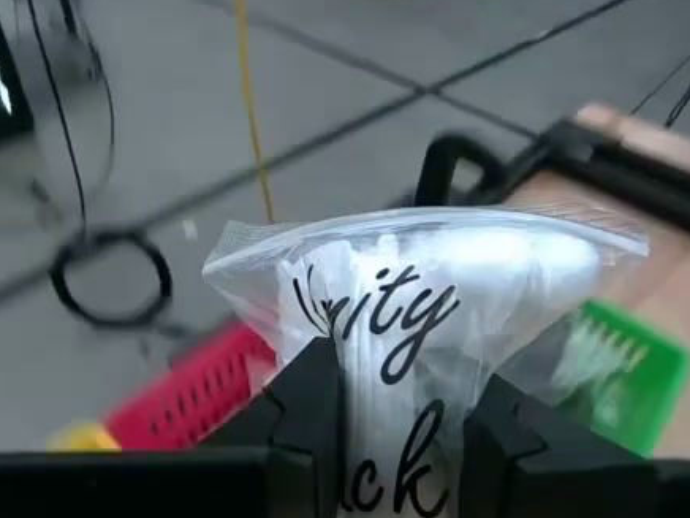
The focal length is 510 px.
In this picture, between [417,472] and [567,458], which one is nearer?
[567,458]

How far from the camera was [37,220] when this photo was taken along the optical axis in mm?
1625

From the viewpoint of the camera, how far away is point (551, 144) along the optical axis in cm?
46.2

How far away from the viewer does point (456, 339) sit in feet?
0.303

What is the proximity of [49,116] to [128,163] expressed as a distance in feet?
1.833

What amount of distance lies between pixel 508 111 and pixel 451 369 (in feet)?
8.340

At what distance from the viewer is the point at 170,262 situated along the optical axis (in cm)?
152.9

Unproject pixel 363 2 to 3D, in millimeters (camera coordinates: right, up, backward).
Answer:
(122, 1735, -3456)

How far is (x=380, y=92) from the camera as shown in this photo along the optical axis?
8.141 ft

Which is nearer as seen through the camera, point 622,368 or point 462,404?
point 462,404

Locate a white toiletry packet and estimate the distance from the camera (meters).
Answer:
(420,306), 0.092 meters

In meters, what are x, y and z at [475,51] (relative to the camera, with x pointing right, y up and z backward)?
(0.745, 1.186, -2.943)

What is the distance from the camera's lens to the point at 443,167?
448 mm

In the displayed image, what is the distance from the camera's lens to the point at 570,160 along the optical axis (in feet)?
1.478

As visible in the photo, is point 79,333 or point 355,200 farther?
point 355,200

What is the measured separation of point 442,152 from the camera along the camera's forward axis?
0.447 metres

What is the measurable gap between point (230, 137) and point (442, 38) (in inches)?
64.68

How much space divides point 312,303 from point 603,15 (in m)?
4.130
